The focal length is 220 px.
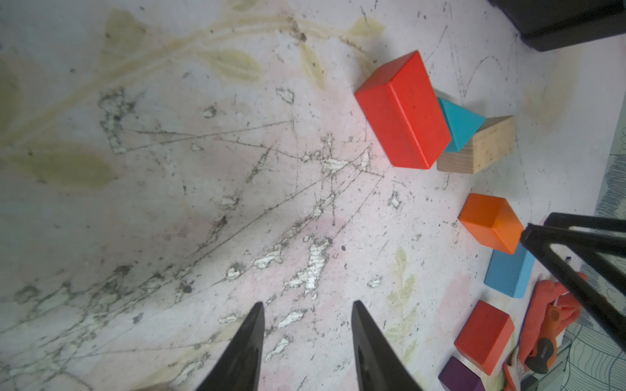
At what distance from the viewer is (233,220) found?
11.8cm

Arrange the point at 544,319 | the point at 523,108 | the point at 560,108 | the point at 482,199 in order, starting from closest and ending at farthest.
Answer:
the point at 482,199 → the point at 523,108 → the point at 560,108 → the point at 544,319

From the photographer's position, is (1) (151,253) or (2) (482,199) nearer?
(1) (151,253)

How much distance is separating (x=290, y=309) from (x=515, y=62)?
306 millimetres

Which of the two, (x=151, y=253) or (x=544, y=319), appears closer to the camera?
(x=151, y=253)

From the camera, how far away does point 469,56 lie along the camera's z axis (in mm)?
188

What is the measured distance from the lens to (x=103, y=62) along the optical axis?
8.6cm

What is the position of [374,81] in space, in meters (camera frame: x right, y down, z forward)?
(0.039, -0.061, 0.131)

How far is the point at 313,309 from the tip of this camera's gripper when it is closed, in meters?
0.061

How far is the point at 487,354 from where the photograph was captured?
0.228 metres

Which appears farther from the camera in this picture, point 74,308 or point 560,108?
point 560,108

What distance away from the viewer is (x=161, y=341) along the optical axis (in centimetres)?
11.0

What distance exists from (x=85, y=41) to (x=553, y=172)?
0.490 meters

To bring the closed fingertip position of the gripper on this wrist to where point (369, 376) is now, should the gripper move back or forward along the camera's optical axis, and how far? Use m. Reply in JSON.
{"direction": "back", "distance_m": 0.020}

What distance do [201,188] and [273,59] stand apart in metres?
0.072

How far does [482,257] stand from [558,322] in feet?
0.834

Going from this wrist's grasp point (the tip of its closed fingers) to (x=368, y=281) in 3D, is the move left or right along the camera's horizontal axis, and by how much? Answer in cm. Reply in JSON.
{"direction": "right", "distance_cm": 4.7}

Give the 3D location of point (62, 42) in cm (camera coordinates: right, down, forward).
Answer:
(-9.0, -5.1, 8.0)

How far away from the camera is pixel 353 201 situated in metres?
0.153

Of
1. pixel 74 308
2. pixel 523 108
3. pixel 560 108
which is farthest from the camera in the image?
pixel 560 108

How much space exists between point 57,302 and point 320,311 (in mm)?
134

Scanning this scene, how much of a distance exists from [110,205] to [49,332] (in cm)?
5.4

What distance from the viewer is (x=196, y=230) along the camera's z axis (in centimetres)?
11.0

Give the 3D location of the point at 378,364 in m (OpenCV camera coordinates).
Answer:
(0.020, 0.047, 0.063)

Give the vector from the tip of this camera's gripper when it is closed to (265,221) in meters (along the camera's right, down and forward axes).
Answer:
(-0.025, -0.034, 0.031)

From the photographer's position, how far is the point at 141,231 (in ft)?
0.327

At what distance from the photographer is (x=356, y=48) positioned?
0.449 ft
